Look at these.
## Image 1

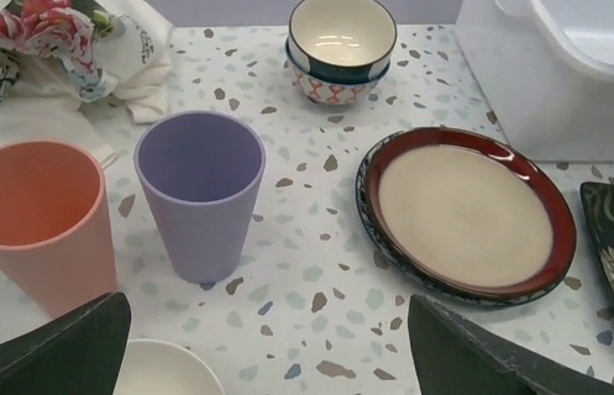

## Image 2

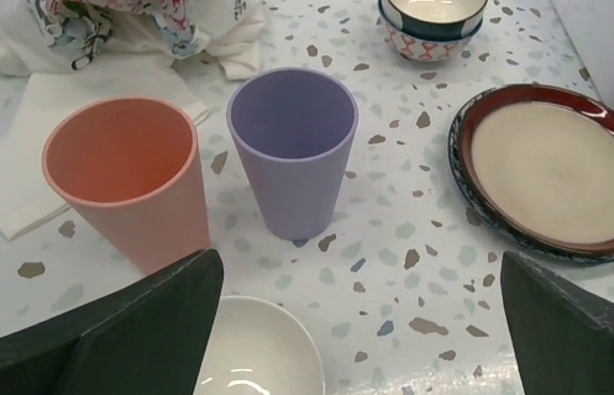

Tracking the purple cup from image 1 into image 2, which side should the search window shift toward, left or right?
right
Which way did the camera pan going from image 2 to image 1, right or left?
right
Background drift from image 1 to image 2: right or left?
right
